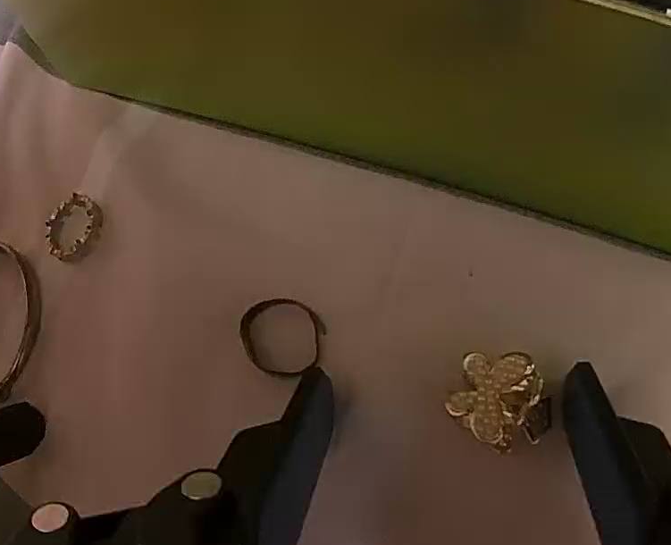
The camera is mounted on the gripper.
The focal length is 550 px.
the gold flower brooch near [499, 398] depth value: 0.111 meters
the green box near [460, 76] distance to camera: 0.099 meters
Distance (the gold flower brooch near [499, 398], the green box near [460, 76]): 0.067 meters
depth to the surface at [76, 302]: 0.155 meters
